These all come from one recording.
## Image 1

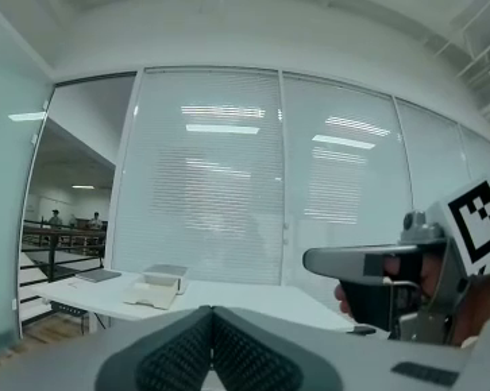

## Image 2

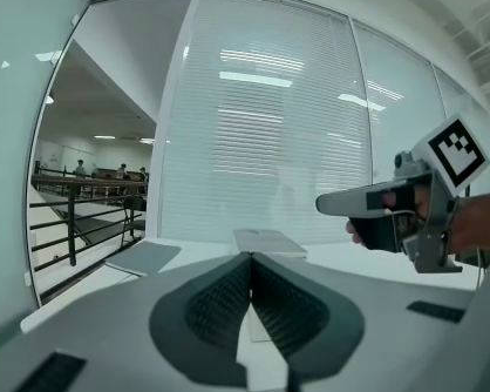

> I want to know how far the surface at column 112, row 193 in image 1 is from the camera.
1.13 m
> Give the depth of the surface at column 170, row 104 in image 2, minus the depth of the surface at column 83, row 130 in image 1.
-1.33 m
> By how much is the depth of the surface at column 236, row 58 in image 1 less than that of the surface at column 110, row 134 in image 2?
1.41 m
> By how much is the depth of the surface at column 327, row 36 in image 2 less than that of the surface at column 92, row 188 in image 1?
2.49 m
